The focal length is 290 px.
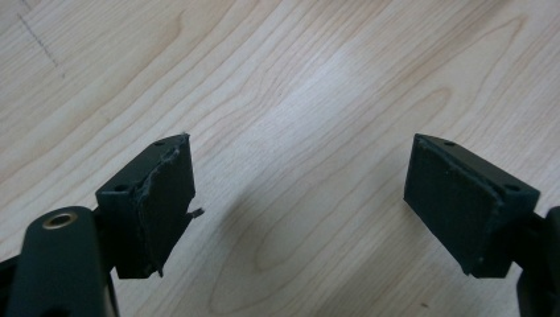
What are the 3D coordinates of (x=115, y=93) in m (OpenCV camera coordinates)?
(-0.084, -0.033, 0.145)

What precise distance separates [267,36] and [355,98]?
56 mm

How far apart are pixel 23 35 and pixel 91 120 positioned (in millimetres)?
90

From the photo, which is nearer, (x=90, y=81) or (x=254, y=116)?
(x=254, y=116)

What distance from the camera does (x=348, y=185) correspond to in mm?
110

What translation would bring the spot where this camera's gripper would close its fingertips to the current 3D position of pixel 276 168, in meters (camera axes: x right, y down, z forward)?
(-0.011, 0.002, 0.006)

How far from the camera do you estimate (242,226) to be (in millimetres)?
111

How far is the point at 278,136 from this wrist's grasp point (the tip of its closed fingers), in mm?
19

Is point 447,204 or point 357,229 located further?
point 357,229

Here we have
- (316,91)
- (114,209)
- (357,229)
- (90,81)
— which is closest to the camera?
(114,209)

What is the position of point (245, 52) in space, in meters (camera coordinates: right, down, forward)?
(-0.017, -0.053, 0.141)

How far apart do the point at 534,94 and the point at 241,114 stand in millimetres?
118

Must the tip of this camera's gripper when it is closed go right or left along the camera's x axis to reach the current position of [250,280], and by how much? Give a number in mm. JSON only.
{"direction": "left", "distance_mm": 21}

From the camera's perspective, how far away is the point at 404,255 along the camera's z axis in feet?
0.323

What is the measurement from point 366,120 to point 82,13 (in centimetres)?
17.9

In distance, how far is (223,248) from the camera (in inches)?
4.29

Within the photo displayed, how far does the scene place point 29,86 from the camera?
15.7cm

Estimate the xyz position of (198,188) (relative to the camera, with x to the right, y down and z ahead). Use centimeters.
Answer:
(-3.4, 1.2, 11.9)

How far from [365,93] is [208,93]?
7.2 cm

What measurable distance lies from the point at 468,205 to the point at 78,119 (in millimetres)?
167

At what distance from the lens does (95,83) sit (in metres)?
0.150

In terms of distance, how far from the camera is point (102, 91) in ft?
0.482

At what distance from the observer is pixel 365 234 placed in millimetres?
103

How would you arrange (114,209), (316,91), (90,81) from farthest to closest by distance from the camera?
(90,81), (316,91), (114,209)

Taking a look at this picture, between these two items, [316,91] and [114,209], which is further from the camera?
[316,91]

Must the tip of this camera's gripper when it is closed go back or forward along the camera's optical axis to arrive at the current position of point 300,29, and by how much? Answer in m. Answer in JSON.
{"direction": "forward", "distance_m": 0.029}

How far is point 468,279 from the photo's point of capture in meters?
0.093
